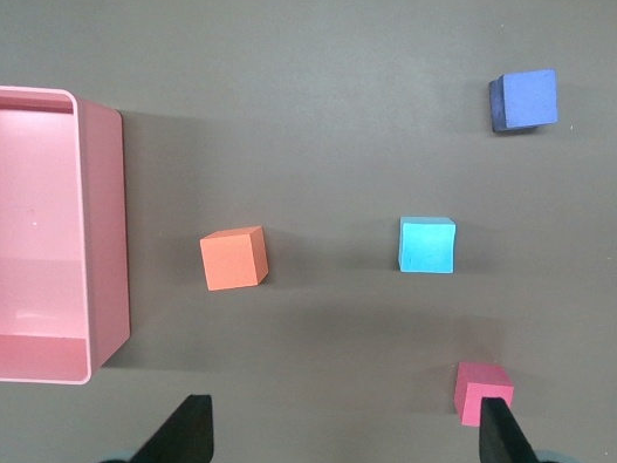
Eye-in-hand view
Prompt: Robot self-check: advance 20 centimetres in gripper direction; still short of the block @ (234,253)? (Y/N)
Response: Y

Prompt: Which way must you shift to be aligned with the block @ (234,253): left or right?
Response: left

